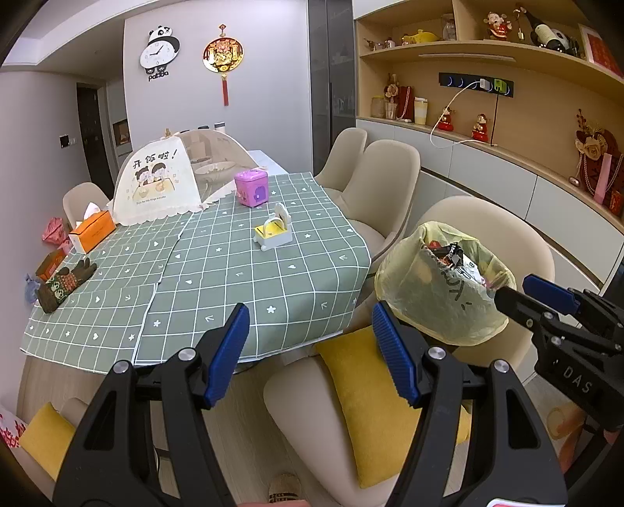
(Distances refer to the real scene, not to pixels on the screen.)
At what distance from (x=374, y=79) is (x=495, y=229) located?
1444 mm

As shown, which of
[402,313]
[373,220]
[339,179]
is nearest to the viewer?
[402,313]

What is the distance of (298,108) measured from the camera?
206.2 cm

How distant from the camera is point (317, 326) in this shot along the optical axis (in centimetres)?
40.6

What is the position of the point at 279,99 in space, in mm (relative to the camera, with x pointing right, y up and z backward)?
(-290, 1432, -1955)

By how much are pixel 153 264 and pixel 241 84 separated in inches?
80.24

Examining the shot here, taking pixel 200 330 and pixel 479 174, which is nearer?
pixel 200 330

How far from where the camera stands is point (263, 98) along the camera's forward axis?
1.90 metres

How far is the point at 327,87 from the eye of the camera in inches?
66.02

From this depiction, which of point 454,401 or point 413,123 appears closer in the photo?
point 454,401

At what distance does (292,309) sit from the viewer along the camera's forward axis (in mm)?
359

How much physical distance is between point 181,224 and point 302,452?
0.67 m

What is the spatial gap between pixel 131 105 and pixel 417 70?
2343mm

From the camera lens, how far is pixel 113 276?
0.41 metres

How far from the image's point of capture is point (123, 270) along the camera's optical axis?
0.43m

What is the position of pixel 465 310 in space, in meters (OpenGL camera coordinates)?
(0.237, -0.092, -0.300)

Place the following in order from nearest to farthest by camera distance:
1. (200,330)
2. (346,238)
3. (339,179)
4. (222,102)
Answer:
(200,330) → (346,238) → (339,179) → (222,102)

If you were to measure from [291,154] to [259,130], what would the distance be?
41.9 cm

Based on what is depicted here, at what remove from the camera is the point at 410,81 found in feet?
3.89

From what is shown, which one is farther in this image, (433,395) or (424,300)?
(424,300)

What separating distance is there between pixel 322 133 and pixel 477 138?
144.8cm

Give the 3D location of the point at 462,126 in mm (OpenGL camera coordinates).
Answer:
(827, 667, -972)

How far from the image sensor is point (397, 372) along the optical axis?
0.08 meters
